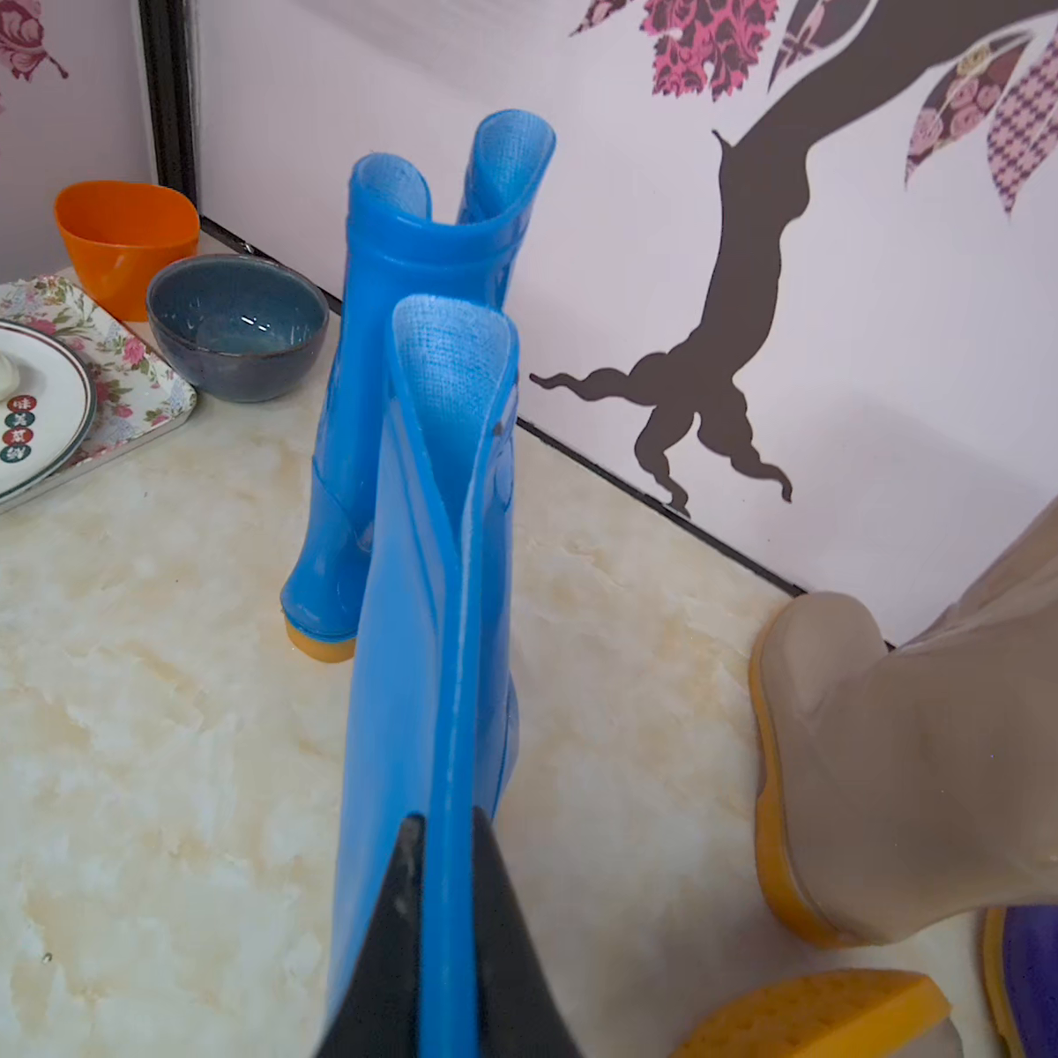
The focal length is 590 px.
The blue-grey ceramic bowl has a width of 13.8 cm.
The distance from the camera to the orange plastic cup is 55.0 cm.
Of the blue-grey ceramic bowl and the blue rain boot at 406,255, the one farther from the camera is the blue-grey ceramic bowl.
